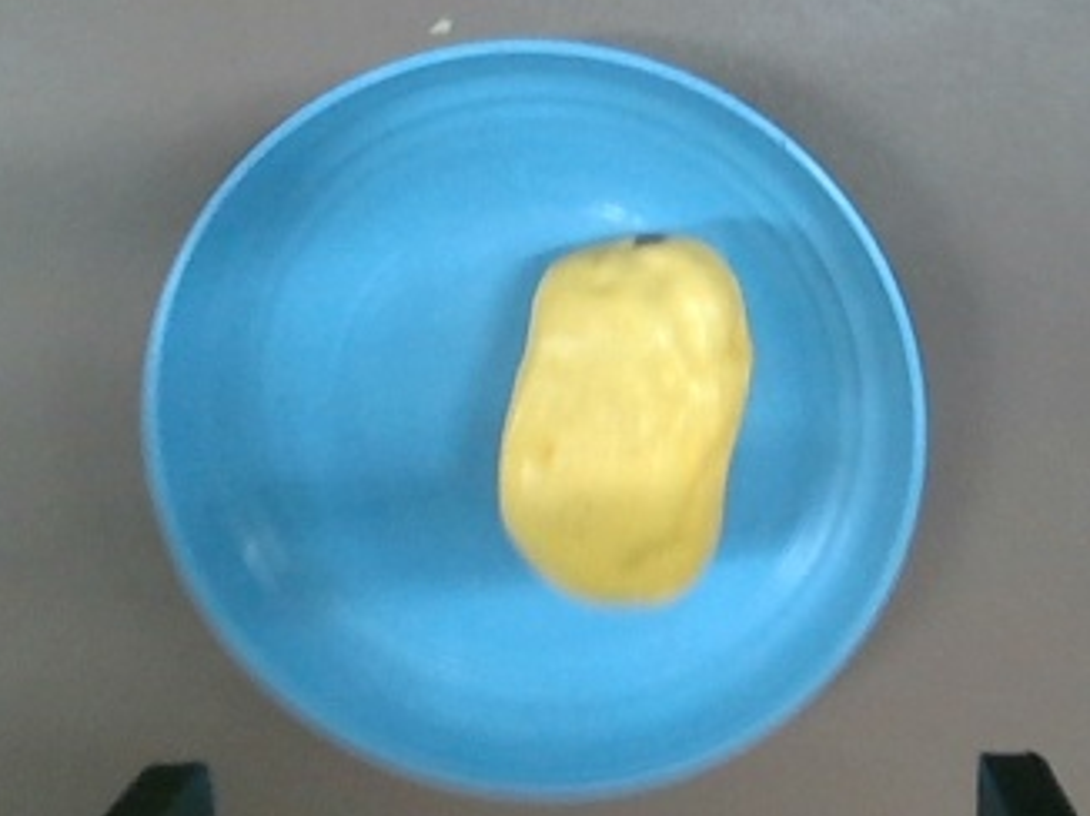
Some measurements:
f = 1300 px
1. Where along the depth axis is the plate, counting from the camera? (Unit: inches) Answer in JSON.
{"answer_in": 13.5}
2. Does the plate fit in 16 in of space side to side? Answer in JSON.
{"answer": true}
